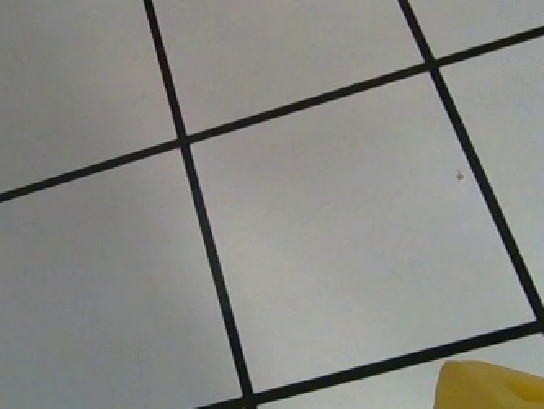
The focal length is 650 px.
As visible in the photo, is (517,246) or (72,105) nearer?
(517,246)

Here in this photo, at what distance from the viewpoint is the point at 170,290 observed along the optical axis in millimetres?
240

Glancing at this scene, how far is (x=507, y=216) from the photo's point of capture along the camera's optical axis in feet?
0.779

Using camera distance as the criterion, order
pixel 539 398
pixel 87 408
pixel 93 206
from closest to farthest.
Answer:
1. pixel 539 398
2. pixel 87 408
3. pixel 93 206

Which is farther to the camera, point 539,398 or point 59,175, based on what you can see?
point 59,175

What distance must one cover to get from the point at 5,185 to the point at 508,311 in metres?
0.195

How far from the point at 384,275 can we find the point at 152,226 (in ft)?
0.286

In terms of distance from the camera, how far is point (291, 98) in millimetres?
257

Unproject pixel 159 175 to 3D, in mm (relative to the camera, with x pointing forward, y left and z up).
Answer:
(252, 45, 11)

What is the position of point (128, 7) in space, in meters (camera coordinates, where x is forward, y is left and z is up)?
(0.275, 0.063, 0.087)

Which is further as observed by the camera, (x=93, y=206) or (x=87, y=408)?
(x=93, y=206)

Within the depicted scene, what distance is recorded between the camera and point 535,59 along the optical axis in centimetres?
25.2

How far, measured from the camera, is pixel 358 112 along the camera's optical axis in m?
0.253

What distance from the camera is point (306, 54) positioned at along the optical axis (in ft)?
0.858

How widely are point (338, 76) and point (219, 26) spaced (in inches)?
2.16

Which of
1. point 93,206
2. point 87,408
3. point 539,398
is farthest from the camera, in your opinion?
point 93,206

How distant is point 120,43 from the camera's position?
0.271 m

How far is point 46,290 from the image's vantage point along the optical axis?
243mm

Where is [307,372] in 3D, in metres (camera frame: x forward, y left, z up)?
(0.228, -0.012, -0.057)

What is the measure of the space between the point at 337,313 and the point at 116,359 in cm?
8.1

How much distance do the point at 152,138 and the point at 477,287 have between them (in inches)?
5.17

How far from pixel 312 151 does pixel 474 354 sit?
0.089m

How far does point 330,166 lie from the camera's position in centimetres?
24.8
